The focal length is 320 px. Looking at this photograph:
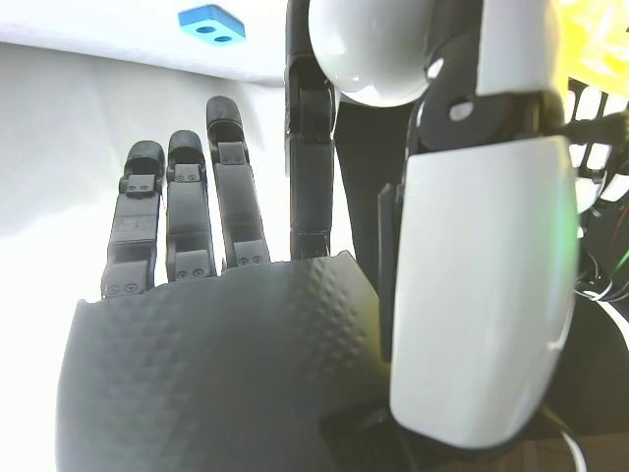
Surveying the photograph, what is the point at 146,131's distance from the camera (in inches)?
12.36

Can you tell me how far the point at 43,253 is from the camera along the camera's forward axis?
248mm

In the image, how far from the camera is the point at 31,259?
24.2 cm

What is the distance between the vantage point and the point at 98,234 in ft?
0.918

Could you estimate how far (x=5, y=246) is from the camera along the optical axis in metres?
0.229
